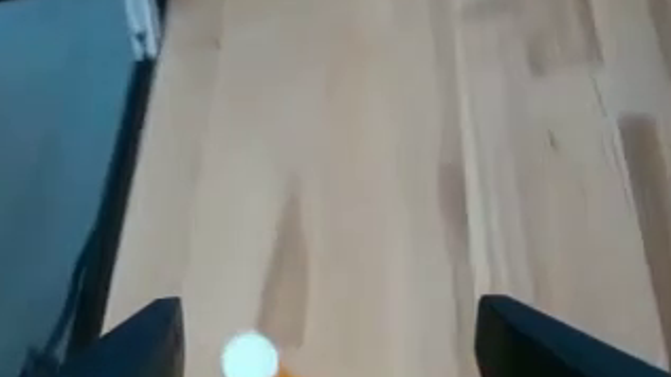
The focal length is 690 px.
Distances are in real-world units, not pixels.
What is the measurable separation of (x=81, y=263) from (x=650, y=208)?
34.6 centimetres

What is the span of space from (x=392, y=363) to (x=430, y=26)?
23.9 centimetres

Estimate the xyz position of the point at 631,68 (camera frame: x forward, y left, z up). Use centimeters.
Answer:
(42.7, -17.6, 7.1)

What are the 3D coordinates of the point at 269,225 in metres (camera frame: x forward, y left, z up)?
(0.428, 0.042, -0.023)

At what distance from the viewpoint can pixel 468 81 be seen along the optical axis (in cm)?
45.1

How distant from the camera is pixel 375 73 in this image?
18.61 inches

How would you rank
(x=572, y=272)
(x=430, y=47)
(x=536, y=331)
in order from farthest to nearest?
(x=430, y=47) → (x=572, y=272) → (x=536, y=331)

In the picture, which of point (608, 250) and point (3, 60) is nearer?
point (608, 250)

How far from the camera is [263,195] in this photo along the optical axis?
0.441 meters

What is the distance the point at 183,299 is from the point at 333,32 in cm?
22.1

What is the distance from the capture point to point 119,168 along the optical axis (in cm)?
48.2

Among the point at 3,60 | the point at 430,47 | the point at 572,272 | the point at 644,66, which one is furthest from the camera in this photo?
the point at 3,60

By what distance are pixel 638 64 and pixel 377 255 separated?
7.66 inches

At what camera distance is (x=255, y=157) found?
460mm

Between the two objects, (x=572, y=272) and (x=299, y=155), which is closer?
(x=572, y=272)

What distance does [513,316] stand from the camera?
0.325 feet

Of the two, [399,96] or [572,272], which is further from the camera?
[399,96]

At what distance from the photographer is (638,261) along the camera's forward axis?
1.195 feet

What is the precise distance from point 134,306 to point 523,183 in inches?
9.66

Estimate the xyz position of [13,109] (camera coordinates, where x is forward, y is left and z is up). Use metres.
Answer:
(1.760, 0.856, 0.211)

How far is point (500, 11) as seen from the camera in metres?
0.476

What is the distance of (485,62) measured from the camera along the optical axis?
456mm

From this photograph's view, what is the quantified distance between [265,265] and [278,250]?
1.2 cm
